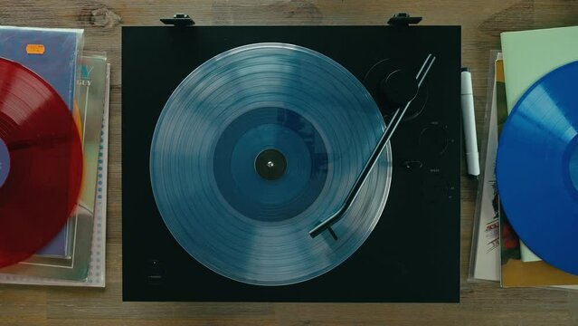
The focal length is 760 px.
[INFO] the blue vinyl record at (268, 163) width estimate: 28.8 cm
[INFO] the turntable at (290, 163)_width: 40.8 cm
[INFO] closest between the clear plastic record sleeve at (487, 195) and the blue vinyl record at (268, 163): the blue vinyl record
[INFO] the black turntable plinth at (412, 161) width estimate: 41.6 cm
[INFO] true-size winner the turntable hinge at (178, 20) vs the clear plastic record sleeve at (487, 195): the clear plastic record sleeve
[INFO] range to the black turntable plinth at (412, 161): 92.7 cm
[INFO] range the turntable hinge at (178, 20) to the turntable at (290, 163): 22.1 cm
[INFO] the turntable hinge at (178, 20) depth from viewpoint: 91.8 cm
